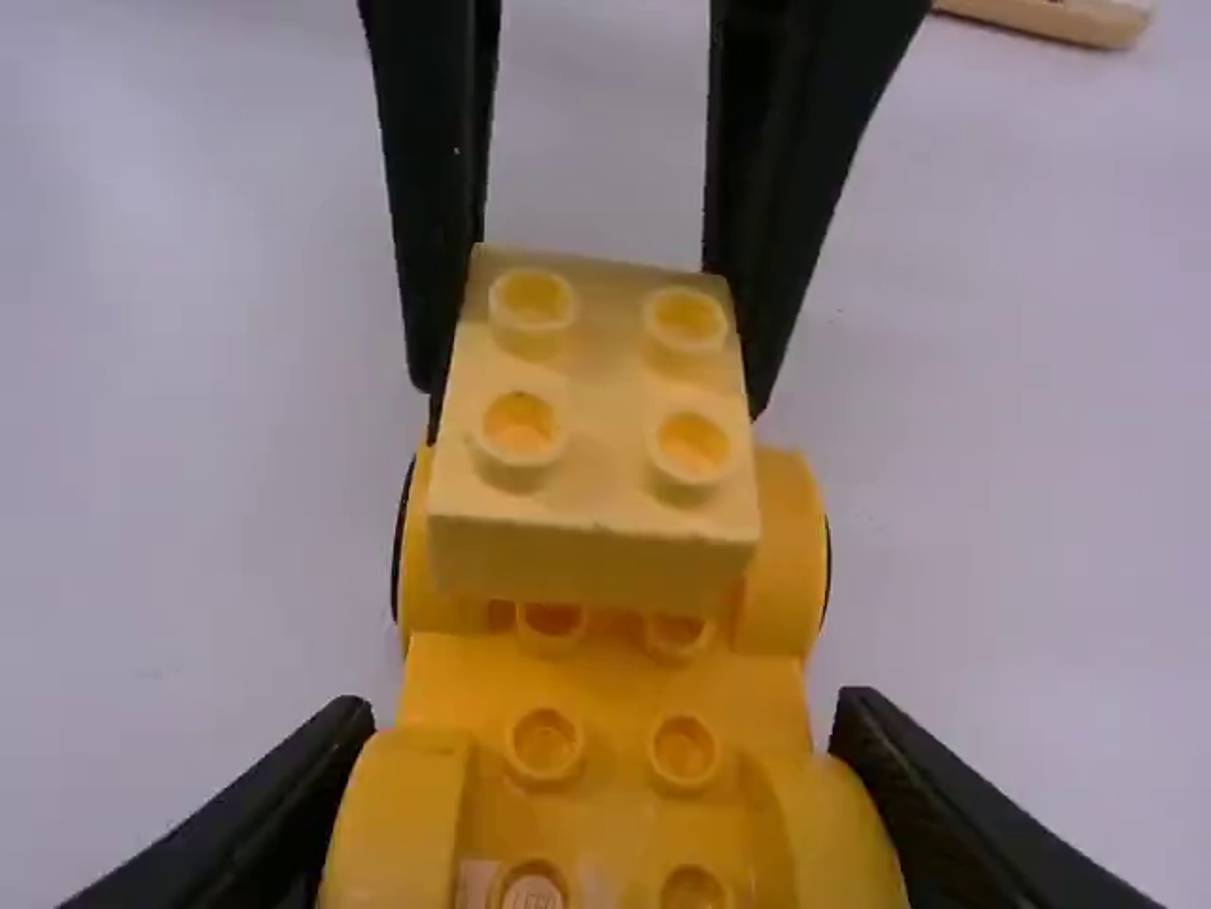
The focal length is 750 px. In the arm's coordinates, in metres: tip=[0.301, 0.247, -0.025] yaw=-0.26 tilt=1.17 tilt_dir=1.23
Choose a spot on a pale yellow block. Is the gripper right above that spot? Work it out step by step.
Pale yellow block: at (600, 398)
Where the gripper would land: (613, 735)
Error right in the image ≈ -0.008 m
Error up in the image ≈ 0.020 m
Image right, in the arm's axes = (cos(yaw), sin(yaw)) = (cos(-0.26), sin(-0.26)) = (0.966, -0.257)
Image up, in the arm's axes = (-sin(yaw), cos(yaw)) = (0.257, 0.966)
Move = error right × image right + error up × image up = -0.008 × (0.966, -0.257) + 0.020 × (0.257, 0.966) = (-0.003, 0.021) m
New position = tip + move = (0.301, 0.247) + (-0.003, 0.021) = (0.298, 0.268) m
Length of the move = √((-0.003)² + 0.021²) = 0.021 m
Lined up (within 0.02 m)? 0.021 ≥ 0.02, so no
